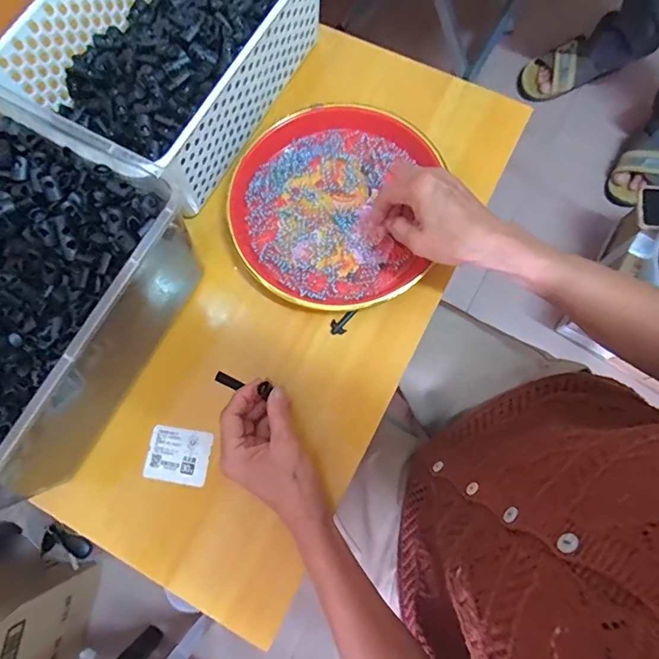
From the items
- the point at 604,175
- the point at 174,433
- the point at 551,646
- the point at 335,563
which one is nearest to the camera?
the point at 551,646

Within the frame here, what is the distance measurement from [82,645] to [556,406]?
98.1cm

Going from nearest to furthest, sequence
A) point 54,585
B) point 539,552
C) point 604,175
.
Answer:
point 539,552 → point 54,585 → point 604,175

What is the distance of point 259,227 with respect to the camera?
0.469 metres

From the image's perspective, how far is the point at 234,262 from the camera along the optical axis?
46.9 cm

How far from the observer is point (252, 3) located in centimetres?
47.5

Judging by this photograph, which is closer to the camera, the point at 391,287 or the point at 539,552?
the point at 539,552

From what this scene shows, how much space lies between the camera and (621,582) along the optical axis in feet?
0.702

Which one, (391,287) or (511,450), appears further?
(391,287)

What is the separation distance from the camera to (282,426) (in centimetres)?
37.9

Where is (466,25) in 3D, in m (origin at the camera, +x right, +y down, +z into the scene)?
(0.342, -0.758, 1.127)

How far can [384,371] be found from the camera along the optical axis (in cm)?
44.2

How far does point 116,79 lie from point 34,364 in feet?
0.978

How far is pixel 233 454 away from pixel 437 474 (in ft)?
0.648

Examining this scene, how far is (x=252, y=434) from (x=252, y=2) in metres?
0.442

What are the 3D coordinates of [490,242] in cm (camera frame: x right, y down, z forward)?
(12.6, -6.8, 35.3)

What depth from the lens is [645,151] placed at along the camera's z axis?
958mm

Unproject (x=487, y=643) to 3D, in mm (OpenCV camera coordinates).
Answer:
(94, 186, 267)

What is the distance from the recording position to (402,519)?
1.471 feet

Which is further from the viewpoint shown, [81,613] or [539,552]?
[81,613]

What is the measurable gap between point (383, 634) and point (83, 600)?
2.528 feet

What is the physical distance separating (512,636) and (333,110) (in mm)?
471

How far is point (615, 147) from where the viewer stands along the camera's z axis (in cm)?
104.2
